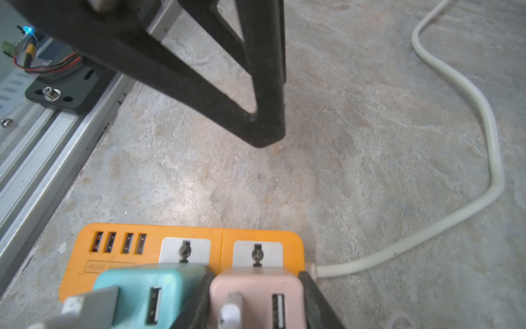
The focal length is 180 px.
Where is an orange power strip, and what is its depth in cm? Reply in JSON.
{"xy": [110, 246], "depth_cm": 12.7}
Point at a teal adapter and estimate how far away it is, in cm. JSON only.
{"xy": [156, 287], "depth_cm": 8.0}
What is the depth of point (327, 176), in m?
0.180
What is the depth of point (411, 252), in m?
0.154
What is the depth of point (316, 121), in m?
0.204
